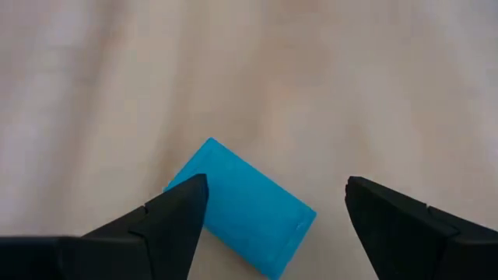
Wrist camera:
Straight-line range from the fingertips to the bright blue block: 0.7 inches.
